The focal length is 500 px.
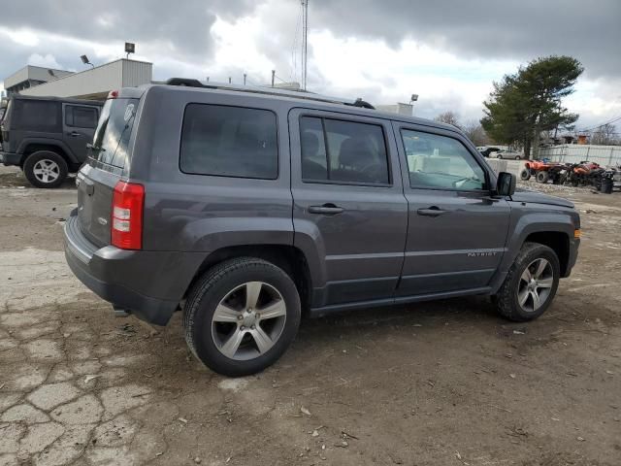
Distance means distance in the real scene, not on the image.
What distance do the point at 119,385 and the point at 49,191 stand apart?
9.59 m

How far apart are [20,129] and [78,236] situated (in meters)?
9.06

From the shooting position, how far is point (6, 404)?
2.88 metres

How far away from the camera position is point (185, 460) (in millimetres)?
2520

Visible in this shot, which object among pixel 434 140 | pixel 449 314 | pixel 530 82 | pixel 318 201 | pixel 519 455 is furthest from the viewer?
pixel 530 82

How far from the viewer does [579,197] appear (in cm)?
2052

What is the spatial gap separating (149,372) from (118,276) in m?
0.81

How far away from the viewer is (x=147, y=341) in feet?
12.5

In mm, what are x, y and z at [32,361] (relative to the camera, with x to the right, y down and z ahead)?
(-1895, 876, 3379)

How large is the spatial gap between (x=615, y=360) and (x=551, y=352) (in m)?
0.51

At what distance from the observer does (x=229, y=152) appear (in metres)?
3.18

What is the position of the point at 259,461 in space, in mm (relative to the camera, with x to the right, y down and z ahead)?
(-261, 1171, 2541)

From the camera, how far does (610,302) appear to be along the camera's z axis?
18.7 feet

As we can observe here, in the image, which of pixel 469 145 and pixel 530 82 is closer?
pixel 469 145

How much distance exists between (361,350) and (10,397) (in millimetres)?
2392

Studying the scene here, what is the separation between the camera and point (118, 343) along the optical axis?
376cm

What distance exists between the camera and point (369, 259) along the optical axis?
3.70 meters

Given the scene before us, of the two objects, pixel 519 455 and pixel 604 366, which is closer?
pixel 519 455

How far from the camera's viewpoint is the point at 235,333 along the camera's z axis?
3.29m

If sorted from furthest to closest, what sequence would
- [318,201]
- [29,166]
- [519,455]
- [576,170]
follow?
[576,170] > [29,166] > [318,201] > [519,455]

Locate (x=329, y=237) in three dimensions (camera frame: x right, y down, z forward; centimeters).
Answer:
(13, 3, 349)

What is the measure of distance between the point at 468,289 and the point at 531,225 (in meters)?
0.88

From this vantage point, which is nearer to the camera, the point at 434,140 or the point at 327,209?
the point at 327,209
